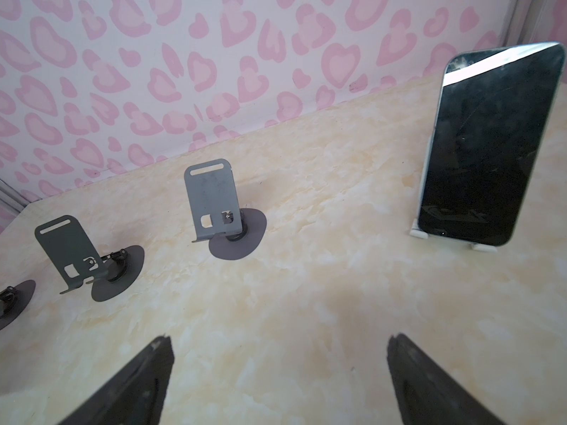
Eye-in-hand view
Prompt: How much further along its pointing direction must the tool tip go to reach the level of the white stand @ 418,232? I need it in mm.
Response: ~142 millimeters

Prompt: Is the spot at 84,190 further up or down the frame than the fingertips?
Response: up

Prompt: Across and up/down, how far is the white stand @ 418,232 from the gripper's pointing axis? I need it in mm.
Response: right by 144 millimeters, then down by 36 millimeters

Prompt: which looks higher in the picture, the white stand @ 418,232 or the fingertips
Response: the white stand @ 418,232

